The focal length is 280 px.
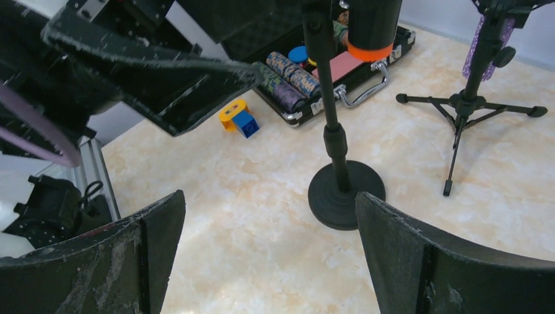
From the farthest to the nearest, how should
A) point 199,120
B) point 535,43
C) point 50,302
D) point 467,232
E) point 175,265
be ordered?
point 535,43, point 175,265, point 467,232, point 199,120, point 50,302

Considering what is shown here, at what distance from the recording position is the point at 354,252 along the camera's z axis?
367 mm

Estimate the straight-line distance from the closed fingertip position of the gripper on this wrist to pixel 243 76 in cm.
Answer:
8.2

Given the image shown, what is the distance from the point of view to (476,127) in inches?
16.59

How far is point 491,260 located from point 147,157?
62.3 cm

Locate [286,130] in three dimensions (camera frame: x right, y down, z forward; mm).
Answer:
(17, -53, 528)

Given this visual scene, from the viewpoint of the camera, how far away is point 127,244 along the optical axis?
0.091 meters

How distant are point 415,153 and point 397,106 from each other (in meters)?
0.103

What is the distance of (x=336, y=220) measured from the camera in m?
0.385

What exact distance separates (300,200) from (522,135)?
1.075 feet

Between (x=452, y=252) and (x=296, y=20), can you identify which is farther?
(x=296, y=20)

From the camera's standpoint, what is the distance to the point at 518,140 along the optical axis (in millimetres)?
391

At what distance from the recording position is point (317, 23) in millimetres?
204

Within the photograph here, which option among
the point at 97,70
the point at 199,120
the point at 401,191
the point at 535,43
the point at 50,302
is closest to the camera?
the point at 50,302

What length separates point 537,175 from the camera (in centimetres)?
35.8

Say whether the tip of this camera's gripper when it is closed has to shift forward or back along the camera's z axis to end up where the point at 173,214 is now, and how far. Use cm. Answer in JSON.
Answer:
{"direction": "back", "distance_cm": 1.8}

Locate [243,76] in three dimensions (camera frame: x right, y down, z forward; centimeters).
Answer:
(-2.2, -5.3, 18.1)

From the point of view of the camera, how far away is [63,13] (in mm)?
157

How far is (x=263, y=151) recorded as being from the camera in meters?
0.515

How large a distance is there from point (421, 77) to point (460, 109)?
159 mm

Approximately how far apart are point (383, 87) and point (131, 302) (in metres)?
0.526

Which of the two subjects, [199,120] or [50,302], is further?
[199,120]

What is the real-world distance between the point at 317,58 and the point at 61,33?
16.6cm

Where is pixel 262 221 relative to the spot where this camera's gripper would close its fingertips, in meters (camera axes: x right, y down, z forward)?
(-0.019, 0.075, 0.282)

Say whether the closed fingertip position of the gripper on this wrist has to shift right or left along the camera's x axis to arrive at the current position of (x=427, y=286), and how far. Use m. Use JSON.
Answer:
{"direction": "right", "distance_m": 0.046}

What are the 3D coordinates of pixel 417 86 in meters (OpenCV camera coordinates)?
(0.250, -0.130, 0.502)

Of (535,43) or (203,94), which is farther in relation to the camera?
(535,43)
